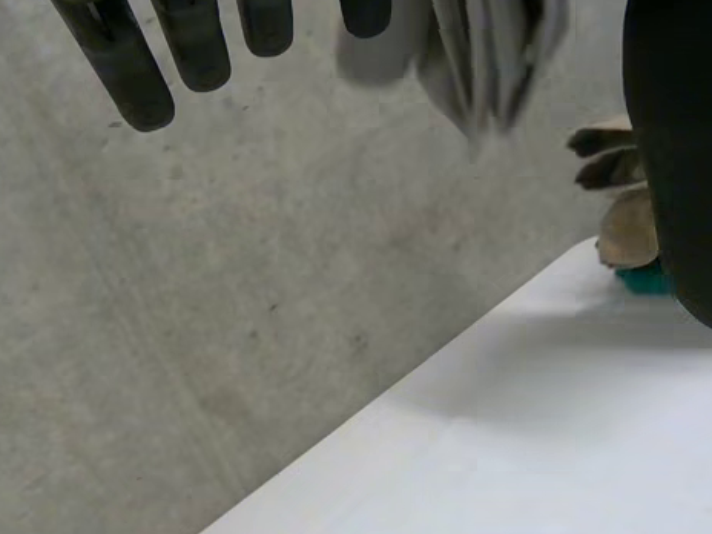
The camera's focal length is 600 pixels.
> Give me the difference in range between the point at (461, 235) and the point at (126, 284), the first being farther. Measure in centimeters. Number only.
20.8
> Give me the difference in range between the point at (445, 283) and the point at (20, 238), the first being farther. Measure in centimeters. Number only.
23.2
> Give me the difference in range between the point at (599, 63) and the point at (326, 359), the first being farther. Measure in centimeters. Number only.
27.1
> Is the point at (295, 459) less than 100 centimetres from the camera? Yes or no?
Yes.
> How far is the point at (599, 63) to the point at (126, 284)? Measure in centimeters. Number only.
84.4
